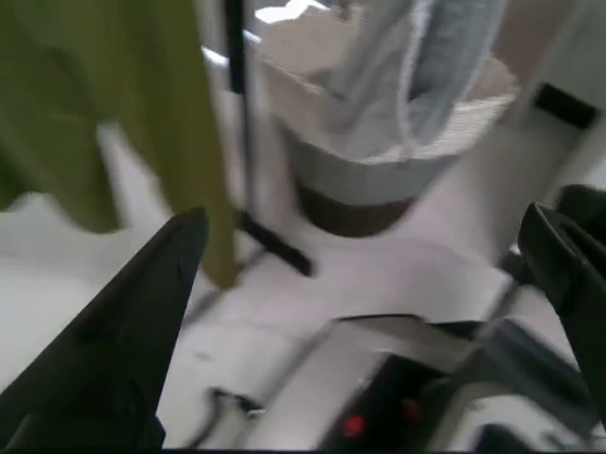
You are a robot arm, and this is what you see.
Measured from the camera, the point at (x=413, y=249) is 109.1 centimetres away.
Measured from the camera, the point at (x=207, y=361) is 88.6 centimetres away.
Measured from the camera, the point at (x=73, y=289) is 95.4 centimetres away.
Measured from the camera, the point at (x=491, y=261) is 109.5 centimetres away.
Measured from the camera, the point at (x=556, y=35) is 116.9 centimetres away.
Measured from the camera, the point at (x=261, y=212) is 111.2 centimetres away.
